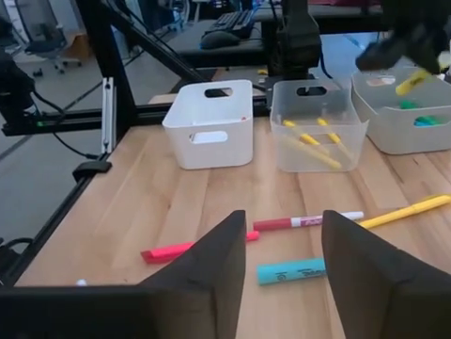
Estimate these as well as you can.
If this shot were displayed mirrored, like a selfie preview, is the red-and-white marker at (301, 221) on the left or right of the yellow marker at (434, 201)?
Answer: right
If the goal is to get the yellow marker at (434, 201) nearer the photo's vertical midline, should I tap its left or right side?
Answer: right
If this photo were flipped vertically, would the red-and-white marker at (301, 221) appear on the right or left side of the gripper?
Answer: right
